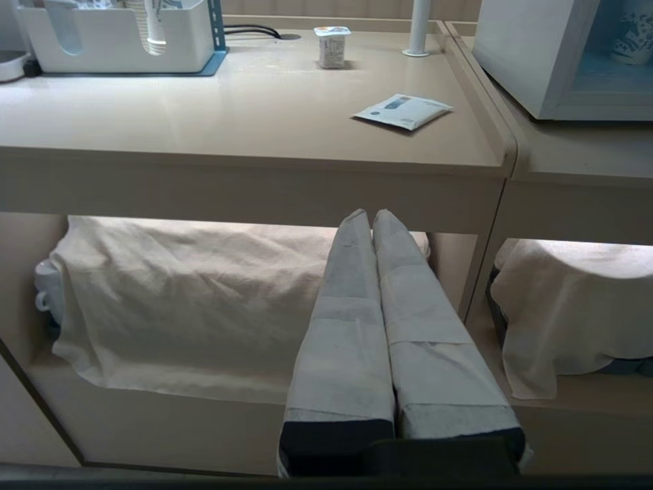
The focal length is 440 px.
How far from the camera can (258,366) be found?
2.813 ft

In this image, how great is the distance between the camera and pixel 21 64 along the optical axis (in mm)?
750

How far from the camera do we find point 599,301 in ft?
2.503

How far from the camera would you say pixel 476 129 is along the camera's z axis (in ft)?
1.940

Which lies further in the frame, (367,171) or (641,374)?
(641,374)

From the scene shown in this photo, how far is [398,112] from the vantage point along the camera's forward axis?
62.1 centimetres

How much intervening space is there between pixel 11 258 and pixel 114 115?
39.8cm

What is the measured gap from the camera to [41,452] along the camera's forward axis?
104.4 cm

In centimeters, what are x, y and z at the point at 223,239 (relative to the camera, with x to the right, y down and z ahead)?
(-20.3, -1.1, 87.6)

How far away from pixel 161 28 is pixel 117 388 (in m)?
0.665

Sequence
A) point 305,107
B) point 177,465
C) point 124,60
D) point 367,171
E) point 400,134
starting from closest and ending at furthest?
point 367,171
point 400,134
point 305,107
point 124,60
point 177,465

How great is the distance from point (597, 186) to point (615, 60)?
28.7cm

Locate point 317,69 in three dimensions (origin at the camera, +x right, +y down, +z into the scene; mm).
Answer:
(-16, -321, 810)

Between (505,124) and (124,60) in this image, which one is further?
(124,60)

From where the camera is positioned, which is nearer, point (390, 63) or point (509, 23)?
point (509, 23)

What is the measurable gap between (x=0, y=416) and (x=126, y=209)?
0.701m

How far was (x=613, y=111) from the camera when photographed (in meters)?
0.583

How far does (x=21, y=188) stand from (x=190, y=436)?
0.625m

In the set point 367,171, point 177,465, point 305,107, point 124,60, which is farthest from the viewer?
point 177,465

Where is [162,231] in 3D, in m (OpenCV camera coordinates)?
(-0.327, -0.026, 0.883)

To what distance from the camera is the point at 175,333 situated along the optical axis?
0.870m

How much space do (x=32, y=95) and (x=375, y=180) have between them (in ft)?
1.852

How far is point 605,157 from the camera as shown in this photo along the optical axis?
537mm
